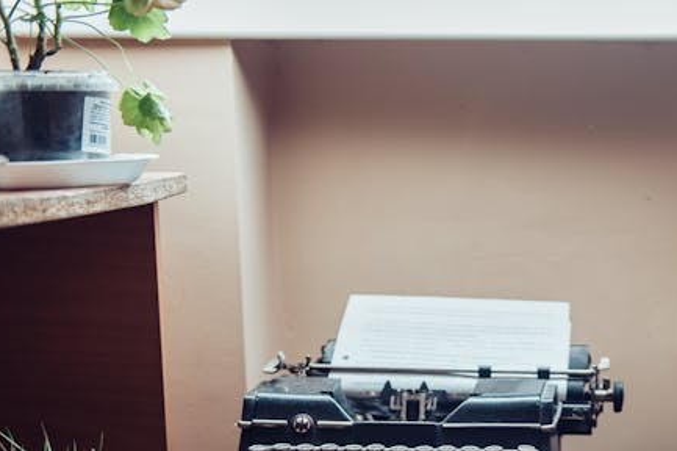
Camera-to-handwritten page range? 1.49 m
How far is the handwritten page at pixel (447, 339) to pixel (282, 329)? 0.30 m
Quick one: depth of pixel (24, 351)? 1.46 m
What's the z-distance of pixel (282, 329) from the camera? 1.73 m
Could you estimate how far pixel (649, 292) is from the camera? 1.72 m
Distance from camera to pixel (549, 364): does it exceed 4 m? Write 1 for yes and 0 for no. 0
